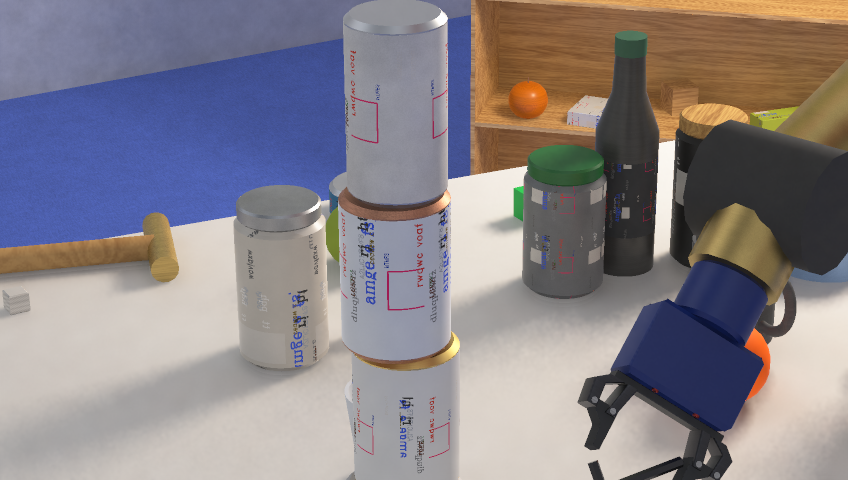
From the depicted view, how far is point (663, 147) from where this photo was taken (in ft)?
6.88

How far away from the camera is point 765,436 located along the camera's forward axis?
1507 mm

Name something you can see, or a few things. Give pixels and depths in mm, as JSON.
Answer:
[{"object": "block", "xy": [16, 300], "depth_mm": 1714}, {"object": "jar", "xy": [281, 277], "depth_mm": 1572}]

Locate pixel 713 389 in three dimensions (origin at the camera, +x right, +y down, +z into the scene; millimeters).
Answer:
(198, 102, 1276)

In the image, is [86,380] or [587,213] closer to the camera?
[86,380]

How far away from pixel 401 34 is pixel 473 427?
471mm

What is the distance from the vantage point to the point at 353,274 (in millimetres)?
1221

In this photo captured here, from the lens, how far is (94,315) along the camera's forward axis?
5.633 ft

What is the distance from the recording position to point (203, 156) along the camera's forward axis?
400.1cm

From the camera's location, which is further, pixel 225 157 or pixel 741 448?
pixel 225 157

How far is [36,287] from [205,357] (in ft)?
0.75

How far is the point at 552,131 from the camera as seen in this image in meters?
3.43

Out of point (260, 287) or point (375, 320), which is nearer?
point (375, 320)

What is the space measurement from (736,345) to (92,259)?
0.75 m

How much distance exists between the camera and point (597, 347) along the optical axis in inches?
65.03

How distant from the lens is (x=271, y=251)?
5.126ft

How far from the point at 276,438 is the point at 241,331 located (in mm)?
141

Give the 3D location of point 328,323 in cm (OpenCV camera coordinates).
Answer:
(-8.3, 7.3, 163.2)
